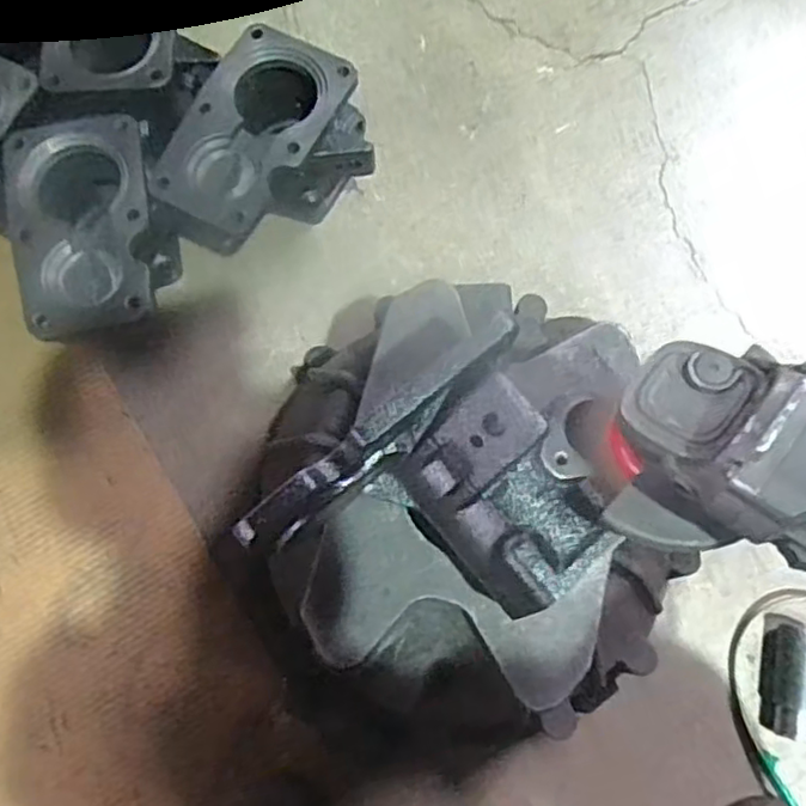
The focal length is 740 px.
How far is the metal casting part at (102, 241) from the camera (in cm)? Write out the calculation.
Endpoints: (64, 121), (111, 327)
Actual span ≈ 17.1 cm
Apparent span = √((111 − 64)² + (327 − 121)²) = 211 px
Depth = focal length × actual span ÷ apparent span = 740 × 17.1 ÷ 211 = 60.0 cm
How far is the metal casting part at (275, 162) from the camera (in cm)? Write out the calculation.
Endpoints: (333, 54), (213, 252)
Actual span ≈ 21.0 cm
Apparent span = √((333 − 213)² + (252 − 54)²) = 232 px
Depth = focal length × actual span ÷ apparent span = 740 × 21.0 ÷ 232 = 67.0 cm
